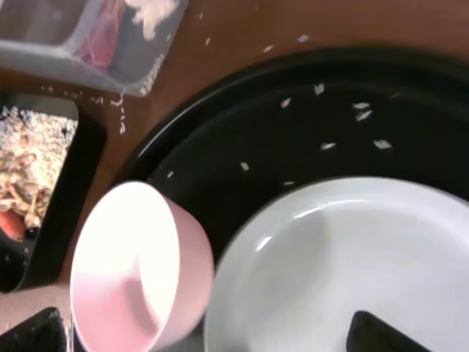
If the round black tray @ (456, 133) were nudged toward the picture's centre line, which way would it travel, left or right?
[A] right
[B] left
[B]
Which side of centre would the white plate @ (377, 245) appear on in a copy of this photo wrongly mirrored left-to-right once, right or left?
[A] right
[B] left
[B]
